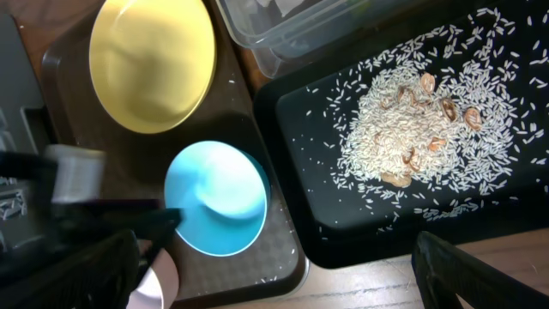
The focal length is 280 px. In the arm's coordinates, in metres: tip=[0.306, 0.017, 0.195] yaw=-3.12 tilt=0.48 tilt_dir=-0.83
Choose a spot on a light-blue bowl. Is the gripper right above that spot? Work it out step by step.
Light-blue bowl: at (216, 185)
Going straight down, the gripper lands at: (337, 174)
Error right in the picture ≈ -0.141 m
Error up in the picture ≈ -0.021 m
Picture right, in the arm's axes = (cos(yaw), sin(yaw)) = (cos(-3.12), sin(-3.12)) = (-1.000, -0.022)
Picture up, in the arm's axes = (-sin(yaw), cos(yaw)) = (0.022, -1.000)
Move = error right × picture right + error up × picture up = -0.141 × (-1.000, -0.022) + (-0.021) × (0.022, -1.000) = (0.141, 0.024) m
Goal = tip + move = (0.306, 0.017) + (0.141, 0.024) = (0.447, 0.041) m
Distance to move = √(0.141² + 0.024²) = 0.143 m
Lined up (within 0.02 m)? 0.143 ≥ 0.02, so no
